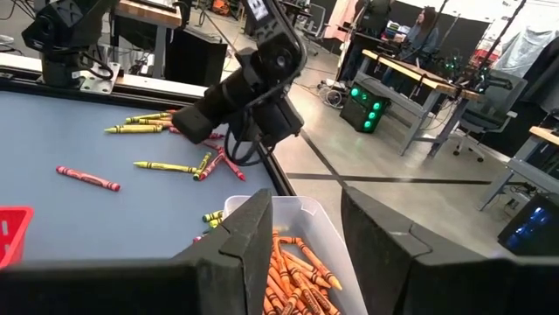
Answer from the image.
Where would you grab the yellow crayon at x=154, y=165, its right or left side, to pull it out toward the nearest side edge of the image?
Left.

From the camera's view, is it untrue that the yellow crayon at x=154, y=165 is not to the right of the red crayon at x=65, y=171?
Yes.

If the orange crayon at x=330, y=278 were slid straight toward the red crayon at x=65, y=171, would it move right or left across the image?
Left.

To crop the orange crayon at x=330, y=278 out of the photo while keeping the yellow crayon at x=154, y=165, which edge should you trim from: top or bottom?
Bottom.

